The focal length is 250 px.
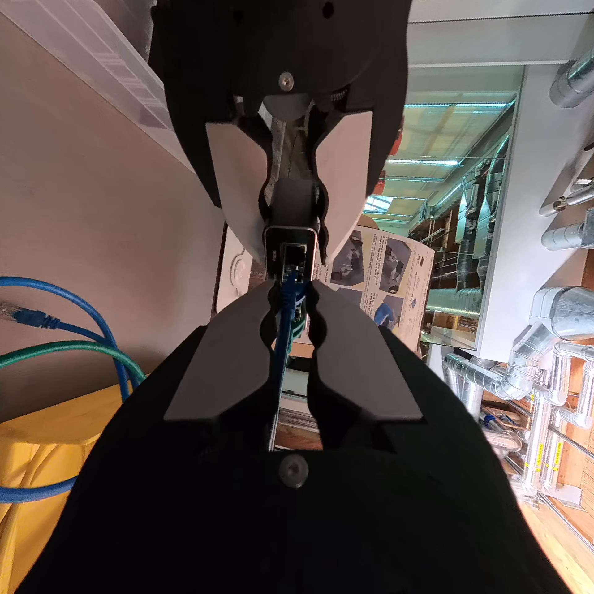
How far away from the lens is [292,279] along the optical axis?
0.444 ft

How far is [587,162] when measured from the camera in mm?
2367

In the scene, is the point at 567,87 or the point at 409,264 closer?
the point at 409,264

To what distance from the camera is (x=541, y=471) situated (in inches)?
92.17

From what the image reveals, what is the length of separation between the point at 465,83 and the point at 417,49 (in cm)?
69.0

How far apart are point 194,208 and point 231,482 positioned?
1.557 ft

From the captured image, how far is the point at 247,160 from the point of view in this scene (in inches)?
4.65

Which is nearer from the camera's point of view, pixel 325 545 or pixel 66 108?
pixel 325 545

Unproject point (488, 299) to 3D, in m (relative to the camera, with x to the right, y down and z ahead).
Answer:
(1.954, 0.020, 2.537)

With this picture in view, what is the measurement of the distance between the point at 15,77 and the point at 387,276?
1.974 feet

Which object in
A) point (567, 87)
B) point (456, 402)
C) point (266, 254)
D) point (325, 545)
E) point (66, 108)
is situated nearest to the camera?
point (325, 545)

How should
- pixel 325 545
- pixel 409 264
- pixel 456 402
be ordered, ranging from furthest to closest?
pixel 409 264
pixel 456 402
pixel 325 545

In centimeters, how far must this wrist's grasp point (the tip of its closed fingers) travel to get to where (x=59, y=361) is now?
29.2

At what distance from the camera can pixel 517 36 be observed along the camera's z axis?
234.2 centimetres

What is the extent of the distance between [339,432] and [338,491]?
0.03 meters

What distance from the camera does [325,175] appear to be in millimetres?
125

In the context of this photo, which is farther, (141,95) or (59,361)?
(59,361)

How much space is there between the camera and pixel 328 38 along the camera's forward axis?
0.284ft

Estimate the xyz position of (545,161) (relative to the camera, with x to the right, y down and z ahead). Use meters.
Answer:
(2.413, -1.318, 2.422)

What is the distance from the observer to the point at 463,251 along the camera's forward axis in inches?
160.13

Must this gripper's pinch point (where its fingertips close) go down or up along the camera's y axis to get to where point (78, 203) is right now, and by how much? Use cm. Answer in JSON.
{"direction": "up", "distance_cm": 9.1}

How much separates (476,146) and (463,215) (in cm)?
129.6

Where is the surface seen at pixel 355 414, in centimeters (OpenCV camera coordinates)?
(1.5, 3.1, 6.5)

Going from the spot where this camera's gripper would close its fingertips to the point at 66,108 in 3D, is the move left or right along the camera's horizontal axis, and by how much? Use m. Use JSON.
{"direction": "left", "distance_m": 0.220}

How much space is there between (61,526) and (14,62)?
33.3 centimetres

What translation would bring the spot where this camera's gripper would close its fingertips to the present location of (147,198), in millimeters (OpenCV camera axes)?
(-206, -129, 200)

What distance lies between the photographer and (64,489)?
16.0 cm
